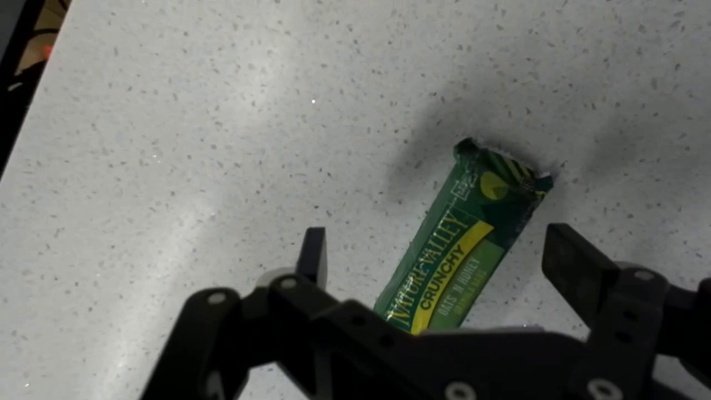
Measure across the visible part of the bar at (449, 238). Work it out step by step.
Actual size ≈ 4.0 cm
Edges: (421, 224), (499, 263)
Size in pixels = sqrt((499 - 421)^2 + (263 - 224)^2) = 87 px
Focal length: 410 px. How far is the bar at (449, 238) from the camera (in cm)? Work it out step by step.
Depth = focal length * actual size / size in pixels = 410 * 4.0 / 87 = 18.9 cm
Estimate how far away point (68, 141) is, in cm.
20.8
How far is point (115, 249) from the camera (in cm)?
22.0
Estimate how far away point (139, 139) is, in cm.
20.7
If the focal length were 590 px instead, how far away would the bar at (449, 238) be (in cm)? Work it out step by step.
Depth = focal length * actual size / size in pixels = 590 * 4.0 / 87 = 27.1 cm
